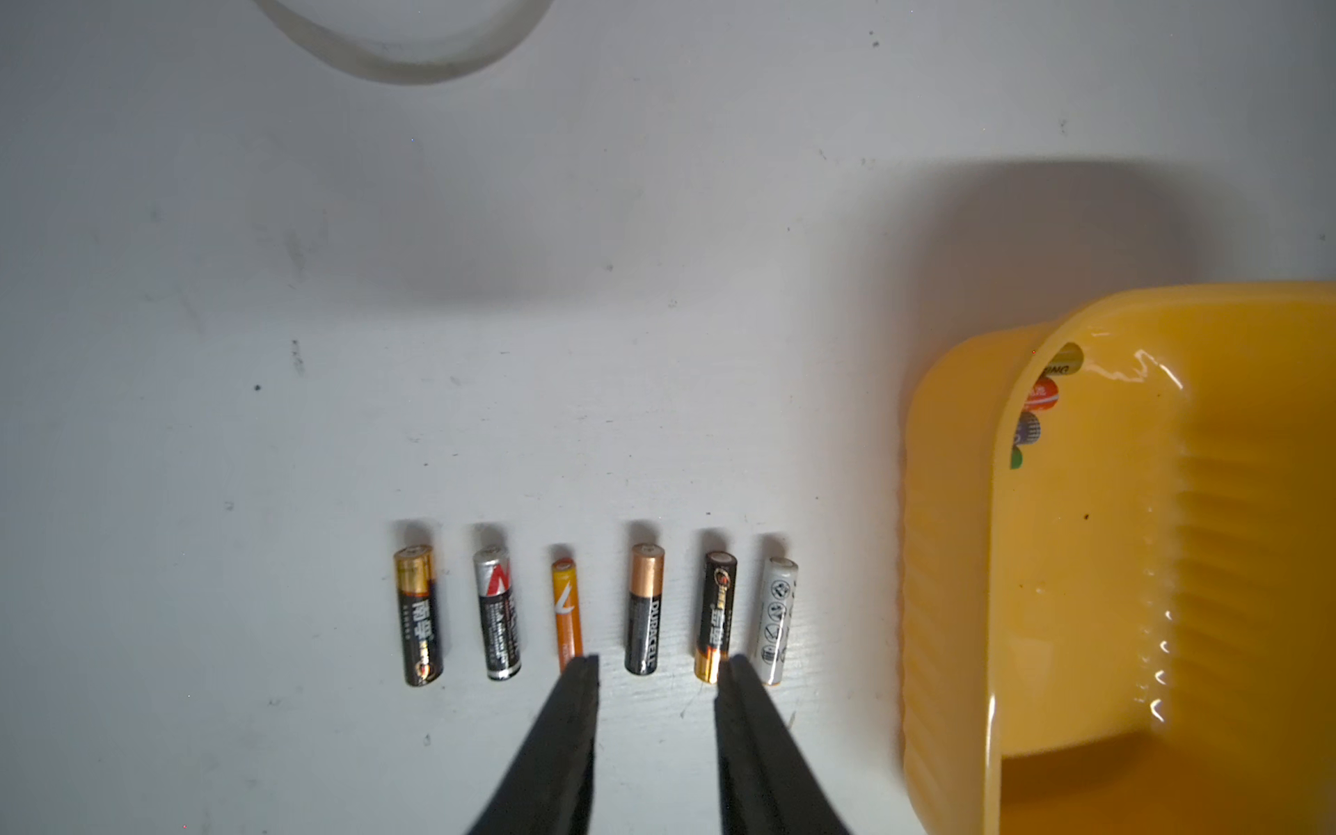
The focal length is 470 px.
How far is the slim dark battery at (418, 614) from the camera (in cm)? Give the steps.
Actual size: about 5.2 cm
Edge pixels: (412, 546), (425, 684)
Apparent size = sqrt((425 - 412)^2 + (684 - 546)^2) = 139 px
Depth = focal length * actual size / apparent size = 470 * 5.2 / 139 = 17.6 cm
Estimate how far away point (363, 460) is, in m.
0.19
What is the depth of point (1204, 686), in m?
0.22
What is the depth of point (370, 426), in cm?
18.6
